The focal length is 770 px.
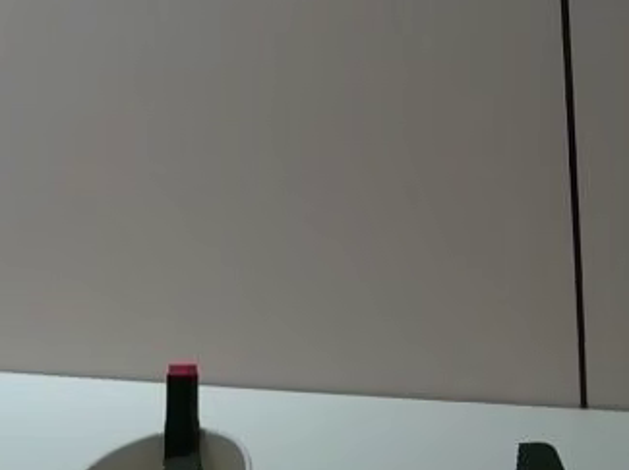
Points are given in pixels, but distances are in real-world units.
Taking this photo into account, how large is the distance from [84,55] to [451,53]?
0.860 ft

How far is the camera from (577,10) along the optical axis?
42.1 centimetres

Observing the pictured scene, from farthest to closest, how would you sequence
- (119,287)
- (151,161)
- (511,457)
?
(119,287)
(151,161)
(511,457)

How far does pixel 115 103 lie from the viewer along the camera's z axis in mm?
555

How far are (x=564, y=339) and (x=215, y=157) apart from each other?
271 millimetres

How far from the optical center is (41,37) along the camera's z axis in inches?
21.78

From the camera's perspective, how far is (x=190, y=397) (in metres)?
0.357

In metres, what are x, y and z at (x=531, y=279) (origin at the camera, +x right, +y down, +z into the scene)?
(0.143, 0.029, 0.497)

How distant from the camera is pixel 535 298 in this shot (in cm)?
50.1

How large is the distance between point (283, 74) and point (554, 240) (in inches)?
8.07

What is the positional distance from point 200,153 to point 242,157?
0.034 meters

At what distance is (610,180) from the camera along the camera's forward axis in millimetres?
452

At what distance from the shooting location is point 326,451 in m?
0.529

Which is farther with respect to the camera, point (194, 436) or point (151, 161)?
point (151, 161)

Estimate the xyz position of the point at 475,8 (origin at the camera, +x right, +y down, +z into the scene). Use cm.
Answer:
(9.3, -13.1, 44.1)

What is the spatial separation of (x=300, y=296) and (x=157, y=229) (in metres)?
0.123

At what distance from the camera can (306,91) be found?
1.641ft

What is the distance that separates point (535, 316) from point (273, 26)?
257 mm

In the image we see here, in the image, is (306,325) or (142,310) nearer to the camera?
(306,325)

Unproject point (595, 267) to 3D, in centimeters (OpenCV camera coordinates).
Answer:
(17.8, 2.1, 47.7)

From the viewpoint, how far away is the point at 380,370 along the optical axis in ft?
1.869

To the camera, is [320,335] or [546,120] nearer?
[546,120]

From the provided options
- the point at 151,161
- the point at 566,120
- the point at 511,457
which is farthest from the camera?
the point at 151,161
